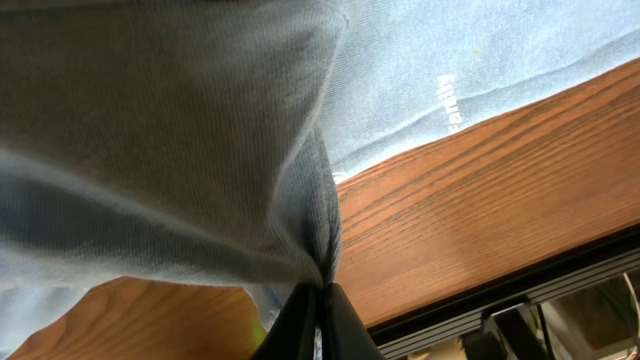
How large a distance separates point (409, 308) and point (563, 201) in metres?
0.161

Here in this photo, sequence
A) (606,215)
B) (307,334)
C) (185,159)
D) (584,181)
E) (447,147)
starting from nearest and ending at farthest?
(307,334), (185,159), (447,147), (584,181), (606,215)

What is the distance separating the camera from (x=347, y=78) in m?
0.123

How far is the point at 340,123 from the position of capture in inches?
5.38

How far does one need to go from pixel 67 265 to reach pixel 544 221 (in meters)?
0.306

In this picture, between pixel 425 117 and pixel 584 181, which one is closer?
pixel 425 117

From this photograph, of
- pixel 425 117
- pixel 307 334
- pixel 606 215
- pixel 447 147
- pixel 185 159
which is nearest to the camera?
pixel 307 334

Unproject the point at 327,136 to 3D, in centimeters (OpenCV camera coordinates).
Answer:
(0.3, -1.9, 13.9)

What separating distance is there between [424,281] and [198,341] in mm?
195

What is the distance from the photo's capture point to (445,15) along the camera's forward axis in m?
0.117

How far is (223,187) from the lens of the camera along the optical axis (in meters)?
0.131

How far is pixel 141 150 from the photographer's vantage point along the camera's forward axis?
0.119 metres

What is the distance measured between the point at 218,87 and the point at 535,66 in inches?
5.21

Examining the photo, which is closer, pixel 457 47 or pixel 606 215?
pixel 457 47

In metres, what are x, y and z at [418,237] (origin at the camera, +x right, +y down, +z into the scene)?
(0.067, 0.039, 0.225)

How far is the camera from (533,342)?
30.1 cm

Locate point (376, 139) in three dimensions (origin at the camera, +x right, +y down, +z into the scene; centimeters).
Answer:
(2.5, -1.9, 14.7)

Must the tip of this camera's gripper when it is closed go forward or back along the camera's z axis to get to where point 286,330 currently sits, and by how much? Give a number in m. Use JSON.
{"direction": "back", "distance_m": 0.031}

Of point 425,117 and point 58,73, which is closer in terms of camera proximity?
point 58,73

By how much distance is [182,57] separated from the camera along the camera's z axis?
10.3 cm

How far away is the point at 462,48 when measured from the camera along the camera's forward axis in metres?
0.127

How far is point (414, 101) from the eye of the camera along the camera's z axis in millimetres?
138

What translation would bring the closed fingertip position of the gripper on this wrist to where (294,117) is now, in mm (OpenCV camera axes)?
(-9, -57, 26)

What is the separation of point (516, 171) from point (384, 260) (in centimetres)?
10.5

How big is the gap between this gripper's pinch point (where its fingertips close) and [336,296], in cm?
1.6

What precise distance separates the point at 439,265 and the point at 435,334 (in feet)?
0.339

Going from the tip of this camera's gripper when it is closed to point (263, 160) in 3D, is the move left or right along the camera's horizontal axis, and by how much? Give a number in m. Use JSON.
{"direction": "left", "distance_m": 0.021}
